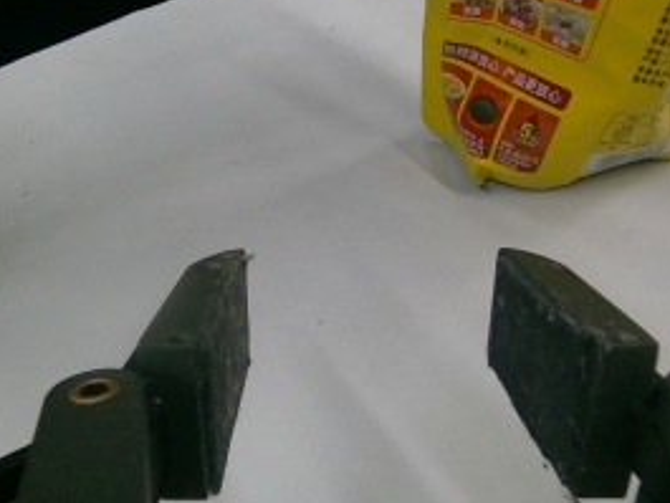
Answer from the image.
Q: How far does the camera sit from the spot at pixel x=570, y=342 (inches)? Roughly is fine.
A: 3 in
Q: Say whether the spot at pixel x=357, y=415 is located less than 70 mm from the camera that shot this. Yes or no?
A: No
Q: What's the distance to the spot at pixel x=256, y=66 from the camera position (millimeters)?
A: 304 mm
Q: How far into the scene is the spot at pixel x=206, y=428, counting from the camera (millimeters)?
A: 74 mm
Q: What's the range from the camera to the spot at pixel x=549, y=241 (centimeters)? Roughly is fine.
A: 20 cm
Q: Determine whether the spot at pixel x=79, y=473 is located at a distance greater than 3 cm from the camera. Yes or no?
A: Yes
